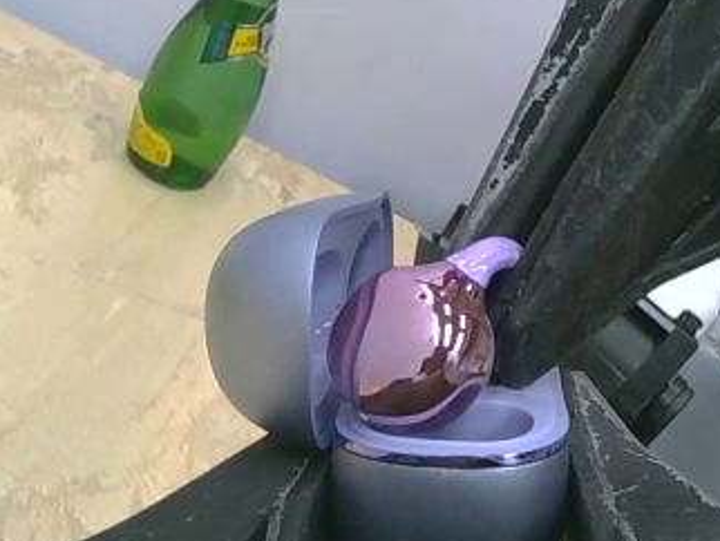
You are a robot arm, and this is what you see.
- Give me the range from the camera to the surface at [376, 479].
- About 3.7 in
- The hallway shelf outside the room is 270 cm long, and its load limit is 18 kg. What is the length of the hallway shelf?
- The hallway shelf is 270 cm long.
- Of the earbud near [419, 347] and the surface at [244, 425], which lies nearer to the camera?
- The earbud near [419, 347]
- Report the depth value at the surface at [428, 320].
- About 3.8 in
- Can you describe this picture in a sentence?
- Scuffed black gripper parts surround an open purplish-grey charging case with a shiny purple earbud at its opening, and a green bottle stands on a beige surface behind.
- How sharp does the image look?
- The image looks somewhat soft and low in resolution, without much fine detail.
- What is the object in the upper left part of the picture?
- It is a green bottle with yellow on its labels.
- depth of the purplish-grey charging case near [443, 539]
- About 3.6 in
